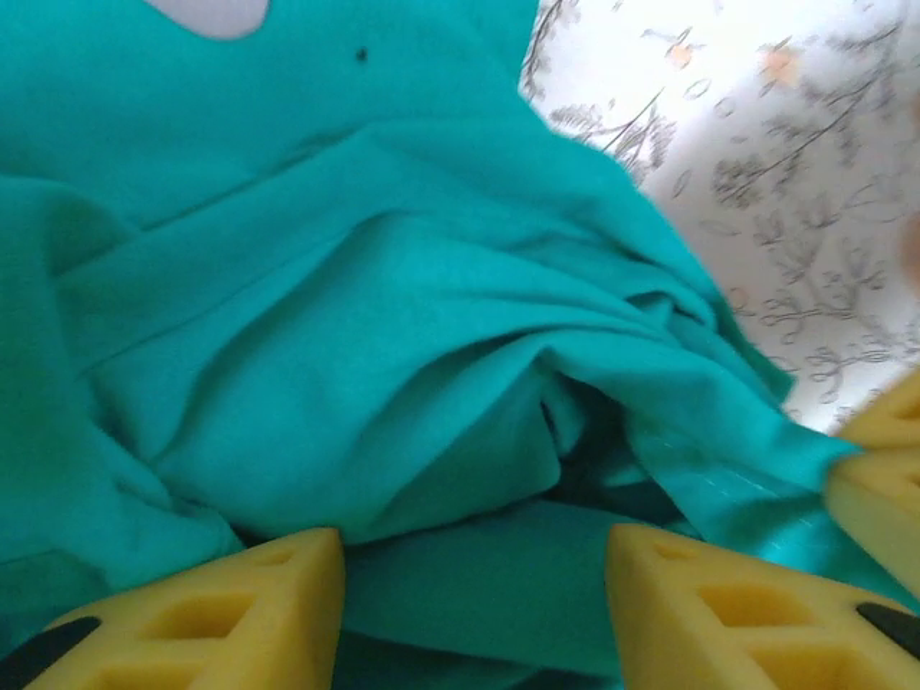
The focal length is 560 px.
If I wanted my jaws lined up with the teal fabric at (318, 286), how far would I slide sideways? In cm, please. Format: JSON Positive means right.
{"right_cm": -2.8}
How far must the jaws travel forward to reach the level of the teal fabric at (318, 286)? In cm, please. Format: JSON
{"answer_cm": 2.5}
